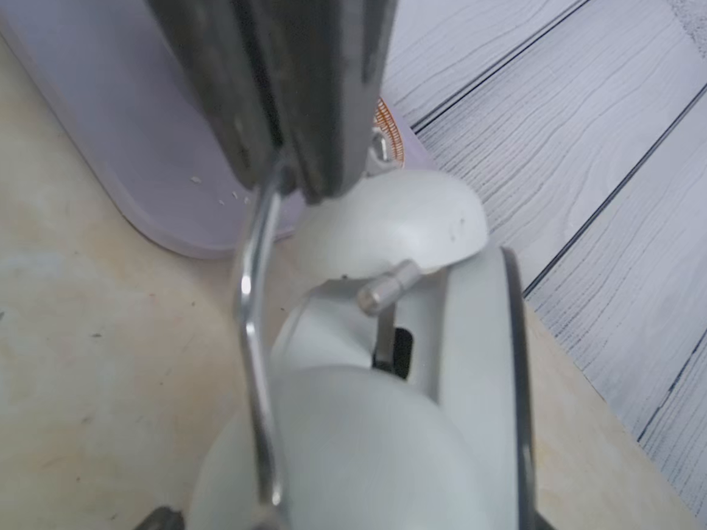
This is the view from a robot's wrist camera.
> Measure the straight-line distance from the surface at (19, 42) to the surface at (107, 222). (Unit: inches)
~3.0 inches
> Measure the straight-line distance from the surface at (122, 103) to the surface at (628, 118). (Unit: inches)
~18.6 inches
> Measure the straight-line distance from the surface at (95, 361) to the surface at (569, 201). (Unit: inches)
~18.3 inches
